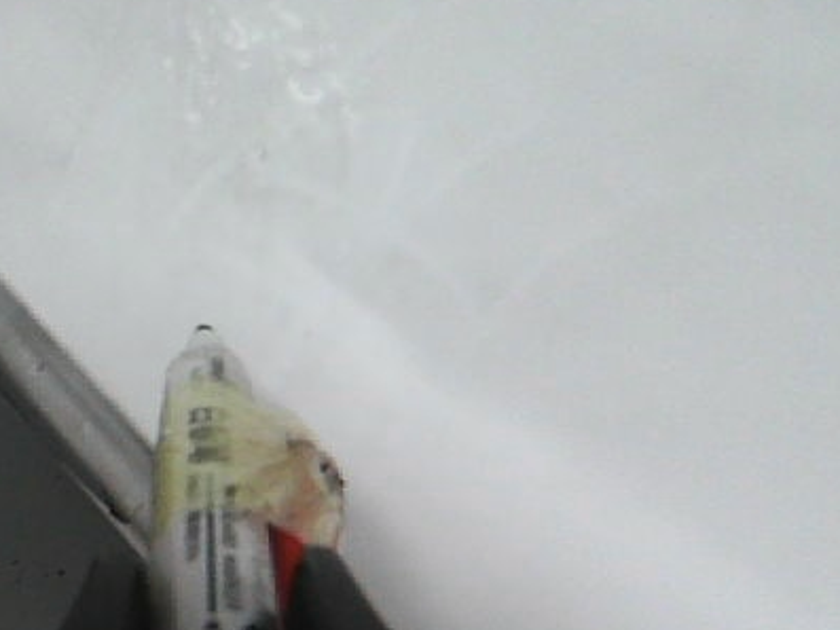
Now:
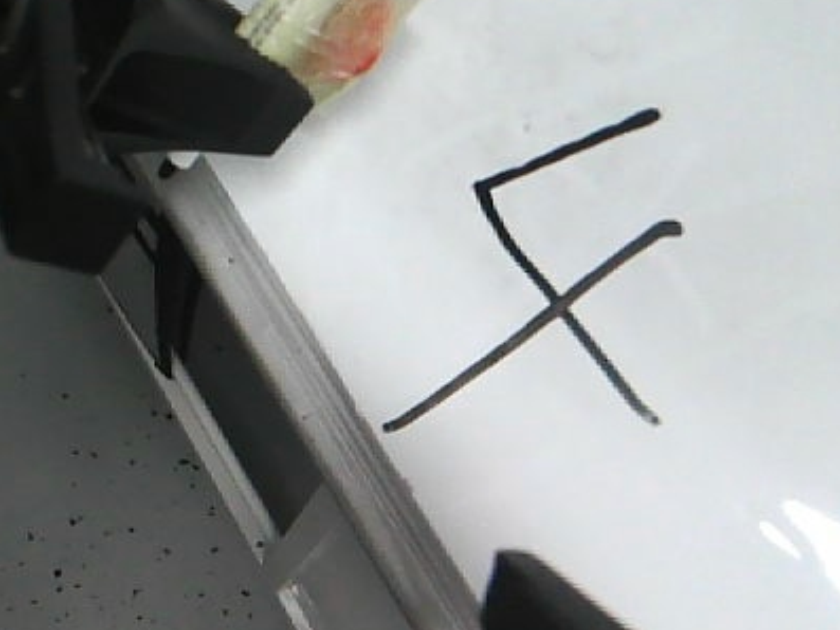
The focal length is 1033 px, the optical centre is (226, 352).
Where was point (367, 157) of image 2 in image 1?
[134, 228]
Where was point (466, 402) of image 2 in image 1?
hidden
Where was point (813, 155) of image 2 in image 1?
[515, 106]
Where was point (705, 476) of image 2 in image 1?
[516, 453]
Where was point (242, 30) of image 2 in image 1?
moved
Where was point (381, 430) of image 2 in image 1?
hidden
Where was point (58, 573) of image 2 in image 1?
out of view
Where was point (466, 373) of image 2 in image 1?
hidden
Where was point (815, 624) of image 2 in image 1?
[665, 580]
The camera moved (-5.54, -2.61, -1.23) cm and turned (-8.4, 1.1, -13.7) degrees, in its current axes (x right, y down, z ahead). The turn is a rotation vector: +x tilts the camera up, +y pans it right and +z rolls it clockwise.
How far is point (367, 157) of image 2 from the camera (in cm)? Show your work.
Same point in image 1: (134, 228)
Lens distortion: small
With the camera's turn undone = (134, 228) rotated by (8.4, -1.1, 13.7) degrees = (162, 50)
Shift in x = 162 - 367 = -205 px
Pixels from centre = 162 - 226 = -64 px
Depth = (focal length * move right - pixels from centre * move ahead) / shift = (1033 * (-5.54) - (-64) * (-1.23)) / (-205) = (-5722.82 - 78.72) / (-205) = -5801.54 / (-205) = 28.3 cm
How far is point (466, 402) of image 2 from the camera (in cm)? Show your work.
Same point in image 1: hidden, so can't triangulate
Depth by eye ~ 27.3 cm
